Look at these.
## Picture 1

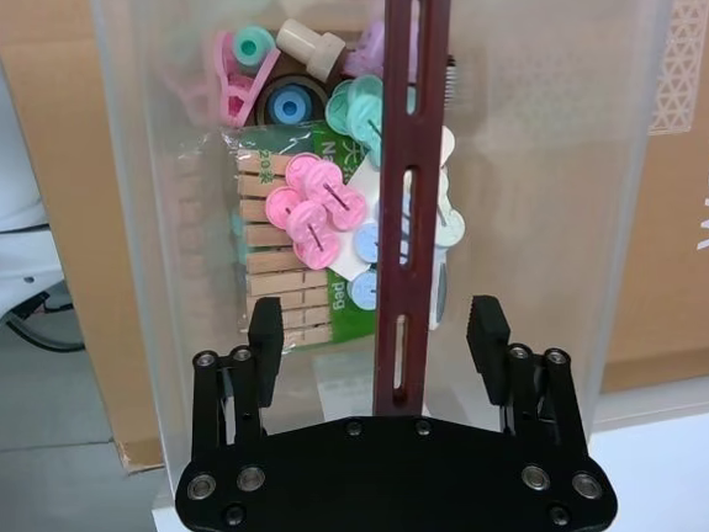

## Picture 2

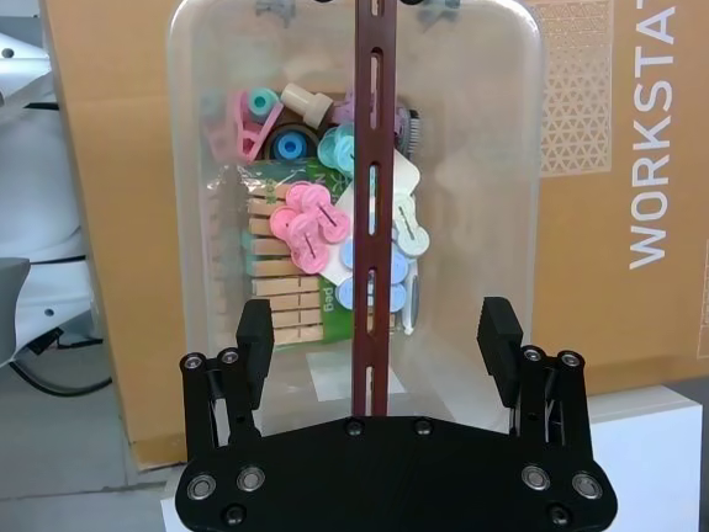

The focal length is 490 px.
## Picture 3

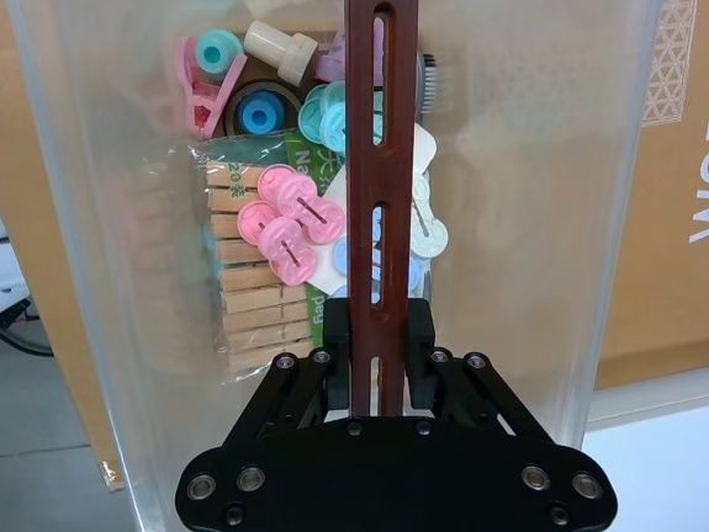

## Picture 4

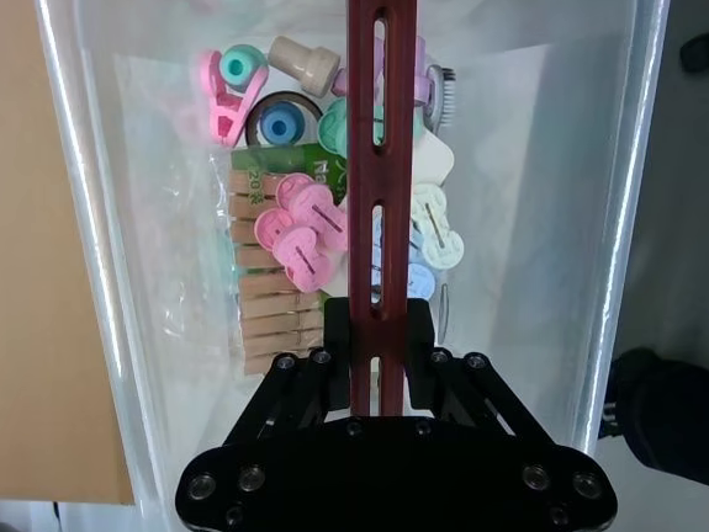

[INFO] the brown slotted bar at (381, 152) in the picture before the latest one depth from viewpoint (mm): 149
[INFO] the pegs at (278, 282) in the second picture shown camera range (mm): 367
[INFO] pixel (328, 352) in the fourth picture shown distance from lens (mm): 155
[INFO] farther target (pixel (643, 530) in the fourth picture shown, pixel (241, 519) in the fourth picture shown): pixel (643, 530) in the fourth picture shown
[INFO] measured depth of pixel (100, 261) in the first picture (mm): 326
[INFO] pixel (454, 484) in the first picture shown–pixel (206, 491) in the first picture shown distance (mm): 55
